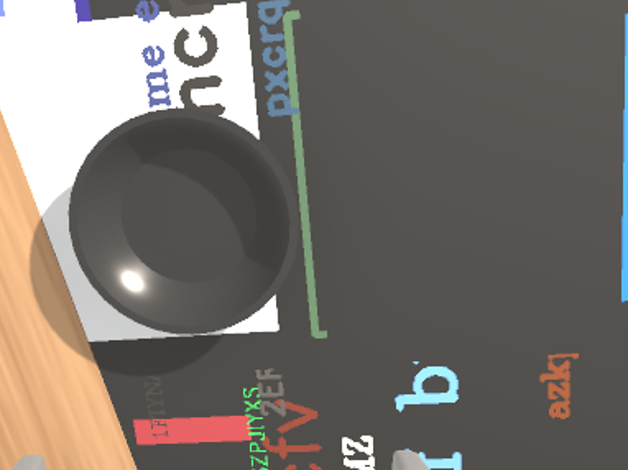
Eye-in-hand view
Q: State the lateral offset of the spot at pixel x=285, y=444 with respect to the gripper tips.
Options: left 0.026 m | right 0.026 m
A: right 0.026 m
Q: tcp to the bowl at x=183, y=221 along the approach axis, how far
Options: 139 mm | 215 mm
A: 139 mm
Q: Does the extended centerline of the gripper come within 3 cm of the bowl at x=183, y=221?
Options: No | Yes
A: Yes
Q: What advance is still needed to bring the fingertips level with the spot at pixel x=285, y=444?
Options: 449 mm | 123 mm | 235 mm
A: 123 mm
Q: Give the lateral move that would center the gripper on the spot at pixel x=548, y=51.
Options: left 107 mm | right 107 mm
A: right 107 mm
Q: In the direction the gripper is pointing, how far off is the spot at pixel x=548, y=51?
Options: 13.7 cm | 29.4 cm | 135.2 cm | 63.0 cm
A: 13.7 cm
